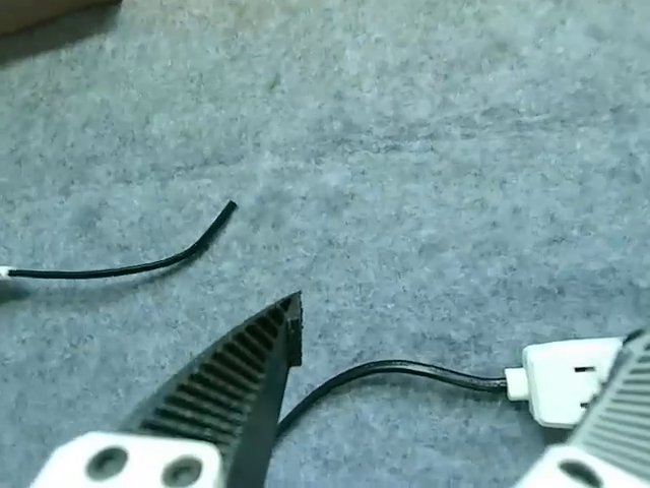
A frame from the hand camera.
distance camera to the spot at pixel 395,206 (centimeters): 21.5
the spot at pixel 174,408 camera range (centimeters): 8.7
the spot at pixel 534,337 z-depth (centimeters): 18.6
